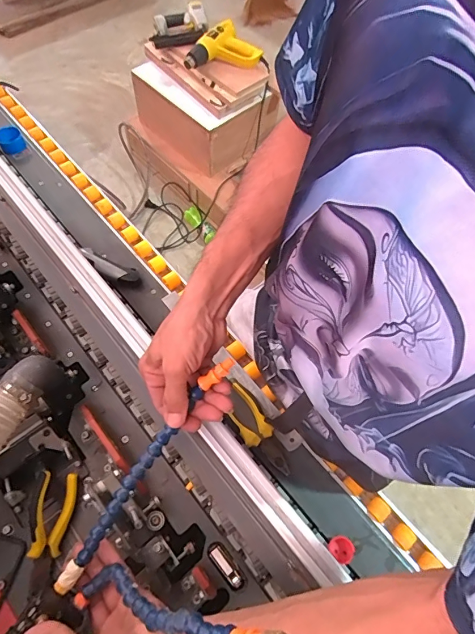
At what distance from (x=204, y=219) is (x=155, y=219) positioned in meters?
0.254

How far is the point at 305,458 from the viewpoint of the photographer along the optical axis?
1.949 ft

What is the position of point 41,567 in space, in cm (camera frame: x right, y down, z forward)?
(-24.2, 30.9, 49.8)

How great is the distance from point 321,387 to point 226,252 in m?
0.166

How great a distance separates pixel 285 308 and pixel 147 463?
0.708 feet

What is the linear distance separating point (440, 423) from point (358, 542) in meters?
0.365

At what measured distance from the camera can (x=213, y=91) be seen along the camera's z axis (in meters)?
1.452

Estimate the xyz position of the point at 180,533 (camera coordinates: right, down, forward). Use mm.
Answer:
(-76, 289, 540)

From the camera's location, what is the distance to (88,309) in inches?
22.32

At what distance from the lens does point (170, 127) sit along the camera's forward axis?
1438 millimetres

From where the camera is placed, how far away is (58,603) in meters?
0.402

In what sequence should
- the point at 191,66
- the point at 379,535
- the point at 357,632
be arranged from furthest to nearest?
the point at 191,66, the point at 379,535, the point at 357,632

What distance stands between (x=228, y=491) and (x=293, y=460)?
0.497 ft

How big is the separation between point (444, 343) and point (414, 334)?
0.020m

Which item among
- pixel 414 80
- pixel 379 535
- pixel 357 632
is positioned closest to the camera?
pixel 414 80

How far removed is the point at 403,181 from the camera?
22.5 centimetres

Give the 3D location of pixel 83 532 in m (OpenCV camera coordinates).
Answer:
(-0.204, 0.286, 0.536)

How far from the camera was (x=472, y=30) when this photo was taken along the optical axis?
0.174m

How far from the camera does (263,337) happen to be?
0.585 metres

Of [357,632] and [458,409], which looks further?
[357,632]

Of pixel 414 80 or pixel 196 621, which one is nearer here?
pixel 414 80

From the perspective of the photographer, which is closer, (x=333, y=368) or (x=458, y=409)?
(x=458, y=409)

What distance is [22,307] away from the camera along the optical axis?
2.240ft
